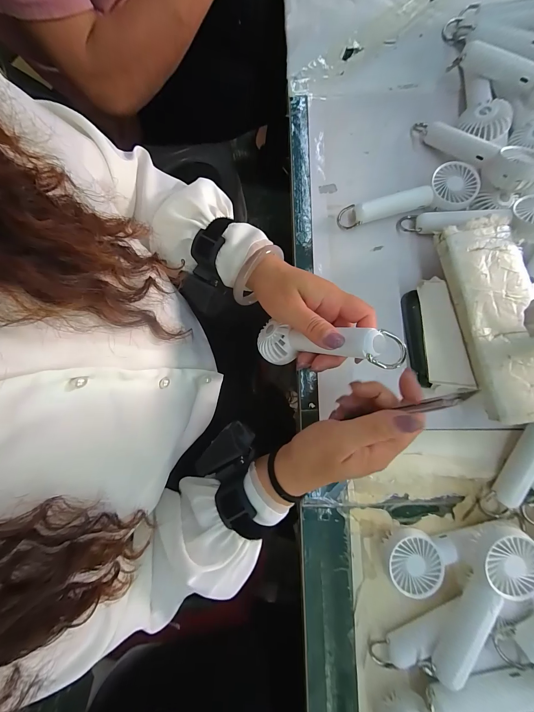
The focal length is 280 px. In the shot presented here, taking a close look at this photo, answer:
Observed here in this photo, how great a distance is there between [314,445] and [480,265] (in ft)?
0.858

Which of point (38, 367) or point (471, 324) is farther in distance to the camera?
point (471, 324)

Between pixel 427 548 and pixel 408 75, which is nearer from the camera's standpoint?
pixel 427 548

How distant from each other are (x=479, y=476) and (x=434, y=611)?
14.3 cm

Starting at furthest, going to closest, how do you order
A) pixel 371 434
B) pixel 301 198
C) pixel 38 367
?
pixel 301 198 > pixel 371 434 > pixel 38 367

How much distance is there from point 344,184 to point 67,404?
39.3 centimetres

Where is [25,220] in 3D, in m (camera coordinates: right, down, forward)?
(-0.112, -0.063, 0.120)

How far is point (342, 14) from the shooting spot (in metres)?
0.372

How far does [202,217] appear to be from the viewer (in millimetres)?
280

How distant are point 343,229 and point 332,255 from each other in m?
0.039

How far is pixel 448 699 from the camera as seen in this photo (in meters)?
0.284

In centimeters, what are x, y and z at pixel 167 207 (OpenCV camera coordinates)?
(-10.5, -15.6, 27.6)

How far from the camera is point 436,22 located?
37.9 cm

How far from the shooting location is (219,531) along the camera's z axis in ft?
0.869

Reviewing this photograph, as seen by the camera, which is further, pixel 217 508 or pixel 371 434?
pixel 217 508

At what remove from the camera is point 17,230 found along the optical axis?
0.121m

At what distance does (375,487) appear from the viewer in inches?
12.99

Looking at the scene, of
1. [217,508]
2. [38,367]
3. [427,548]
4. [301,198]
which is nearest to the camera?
[38,367]

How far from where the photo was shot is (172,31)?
13.12 inches

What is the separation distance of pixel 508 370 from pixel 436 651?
276 millimetres

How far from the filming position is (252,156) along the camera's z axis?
113.3 cm

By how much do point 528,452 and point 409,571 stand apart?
0.586 ft

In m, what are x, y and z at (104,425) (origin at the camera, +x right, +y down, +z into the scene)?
(-0.119, 0.049, 0.203)
